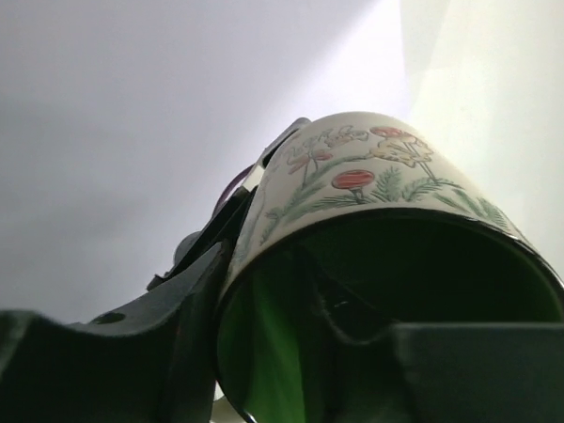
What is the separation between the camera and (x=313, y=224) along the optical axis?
0.306ft

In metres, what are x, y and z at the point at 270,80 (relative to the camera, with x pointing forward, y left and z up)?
(0.648, 0.021, 0.232)

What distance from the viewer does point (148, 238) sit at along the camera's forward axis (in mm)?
633

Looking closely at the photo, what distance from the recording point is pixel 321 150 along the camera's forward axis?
0.435 ft

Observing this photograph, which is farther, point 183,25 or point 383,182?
point 183,25

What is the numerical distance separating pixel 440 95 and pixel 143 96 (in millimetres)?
570

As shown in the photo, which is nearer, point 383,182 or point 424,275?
point 383,182

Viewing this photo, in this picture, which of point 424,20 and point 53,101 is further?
point 424,20

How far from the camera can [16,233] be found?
573mm

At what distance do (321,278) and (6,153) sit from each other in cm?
63.3

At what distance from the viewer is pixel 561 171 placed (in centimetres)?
86.5

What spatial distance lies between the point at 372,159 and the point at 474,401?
93mm

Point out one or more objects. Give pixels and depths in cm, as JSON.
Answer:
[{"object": "cup", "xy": [352, 178], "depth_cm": 10.7}]

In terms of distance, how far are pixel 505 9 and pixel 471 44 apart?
0.098m

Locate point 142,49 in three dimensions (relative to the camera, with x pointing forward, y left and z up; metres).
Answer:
(0.583, 0.225, 0.262)

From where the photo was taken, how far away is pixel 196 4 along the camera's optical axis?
0.594m

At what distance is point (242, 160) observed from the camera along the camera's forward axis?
2.161ft

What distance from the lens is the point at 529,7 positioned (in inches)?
29.77
